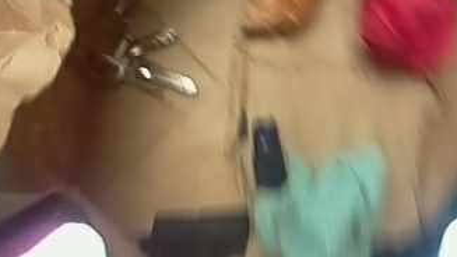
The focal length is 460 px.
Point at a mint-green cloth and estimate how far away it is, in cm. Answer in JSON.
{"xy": [326, 225], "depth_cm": 18.5}
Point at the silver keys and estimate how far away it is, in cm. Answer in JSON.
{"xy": [169, 80], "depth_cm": 24.7}
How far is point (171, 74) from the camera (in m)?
0.25
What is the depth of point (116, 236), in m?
0.23
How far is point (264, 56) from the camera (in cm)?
25.5
